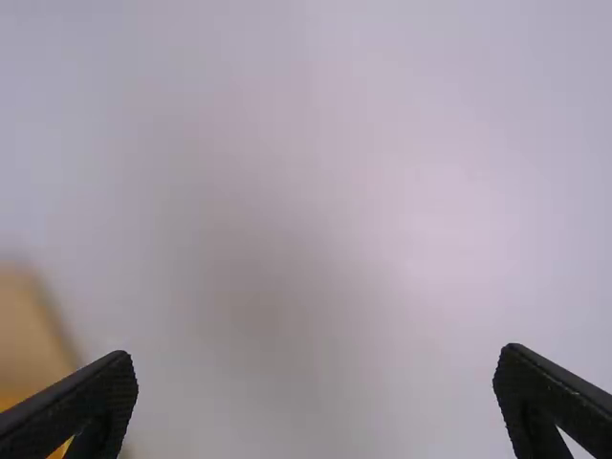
- camera-to-spot at pixel (x=452, y=162) distance: 22.5 centimetres
- depth reading for the spot at pixel (x=433, y=268): 22.5 centimetres
- sensor-to-spot at pixel (x=313, y=423) distance: 22.8 centimetres
- estimated depth of the spot at pixel (x=588, y=139): 22.1 centimetres
- the spot at pixel (x=429, y=32) depth from viewpoint: 22.7 centimetres
